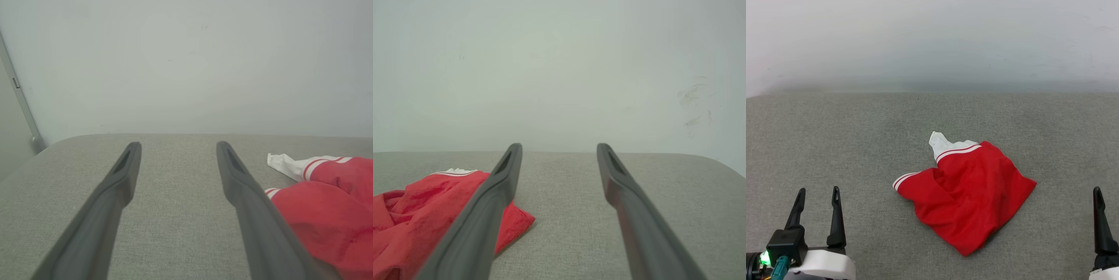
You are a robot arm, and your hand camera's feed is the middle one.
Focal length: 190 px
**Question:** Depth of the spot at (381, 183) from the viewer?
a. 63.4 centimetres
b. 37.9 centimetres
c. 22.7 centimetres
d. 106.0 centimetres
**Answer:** b.

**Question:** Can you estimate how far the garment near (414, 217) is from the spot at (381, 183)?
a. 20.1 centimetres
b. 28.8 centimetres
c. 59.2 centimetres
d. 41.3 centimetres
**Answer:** b.

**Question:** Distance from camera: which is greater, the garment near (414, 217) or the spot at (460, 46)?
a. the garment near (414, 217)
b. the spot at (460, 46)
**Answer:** b.

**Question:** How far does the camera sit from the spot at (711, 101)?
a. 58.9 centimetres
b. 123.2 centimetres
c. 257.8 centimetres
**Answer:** a.

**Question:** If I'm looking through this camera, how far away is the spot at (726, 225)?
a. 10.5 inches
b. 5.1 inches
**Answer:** a.

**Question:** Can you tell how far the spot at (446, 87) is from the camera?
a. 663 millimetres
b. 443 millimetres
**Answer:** a.

